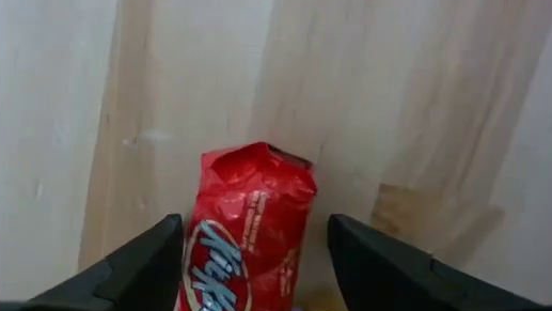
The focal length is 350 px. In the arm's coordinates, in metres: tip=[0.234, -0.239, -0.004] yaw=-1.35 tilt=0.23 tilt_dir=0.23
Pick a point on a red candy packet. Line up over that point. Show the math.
Red candy packet: at (257, 185)
Going straight down, the gripper lands at: (258, 229)
Gap right in the picture ≈ -0.001 m
Gap up in the picture ≈ 0.017 m
Picture right, in the arm's axes = (cos(yaw), sin(yaw)) = (cos(-1.35), sin(-1.35)) = (0.219, -0.976)
Picture up, in the arm's axes = (-sin(yaw), cos(yaw)) = (0.976, 0.219)
Move = gap right × picture right + gap up × picture up = -0.001 × (0.219, -0.976) + 0.017 × (0.976, 0.219) = (0.016, 0.005) m
New position = tip + move = (0.234, -0.239) + (0.016, 0.005) = (0.250, -0.234) m
Length of the move = √(0.016² + 0.005²) = 0.017 m
Already lined up (within 0.02 m)? 0.017 < 0.02, so yes
